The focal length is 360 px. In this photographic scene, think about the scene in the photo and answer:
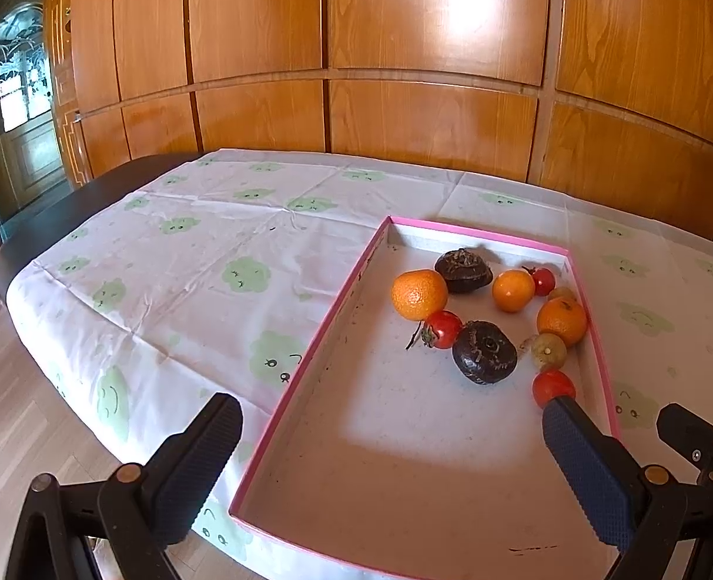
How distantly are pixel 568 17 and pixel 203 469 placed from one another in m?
0.623

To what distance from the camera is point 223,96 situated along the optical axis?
2.247ft

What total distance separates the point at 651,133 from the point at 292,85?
0.643 meters

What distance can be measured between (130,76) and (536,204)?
108.5cm

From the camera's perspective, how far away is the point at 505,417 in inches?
7.92

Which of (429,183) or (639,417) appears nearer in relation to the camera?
(639,417)

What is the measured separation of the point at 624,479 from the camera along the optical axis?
5.7 centimetres

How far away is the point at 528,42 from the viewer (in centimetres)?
40.0

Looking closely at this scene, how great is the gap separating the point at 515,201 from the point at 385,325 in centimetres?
31.1

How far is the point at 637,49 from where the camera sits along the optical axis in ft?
1.045

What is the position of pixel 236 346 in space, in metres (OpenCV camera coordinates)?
(-0.092, 0.043, 0.262)

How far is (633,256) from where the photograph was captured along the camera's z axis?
1.156ft

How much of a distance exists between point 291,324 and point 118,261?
277mm

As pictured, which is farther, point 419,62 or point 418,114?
point 418,114

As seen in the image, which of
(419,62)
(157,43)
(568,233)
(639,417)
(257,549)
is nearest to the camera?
(257,549)

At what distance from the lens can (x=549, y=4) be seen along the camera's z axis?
13.76 inches

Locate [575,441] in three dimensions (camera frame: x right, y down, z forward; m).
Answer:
(0.059, 0.042, 0.080)

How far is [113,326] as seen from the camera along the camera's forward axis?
0.284 metres

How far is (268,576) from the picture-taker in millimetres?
156

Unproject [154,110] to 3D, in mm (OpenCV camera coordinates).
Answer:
(-570, -486, 792)

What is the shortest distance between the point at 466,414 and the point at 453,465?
0.120ft

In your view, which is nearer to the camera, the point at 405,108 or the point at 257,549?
the point at 257,549

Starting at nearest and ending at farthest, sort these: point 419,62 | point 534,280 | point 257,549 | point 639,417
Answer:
point 257,549
point 639,417
point 534,280
point 419,62
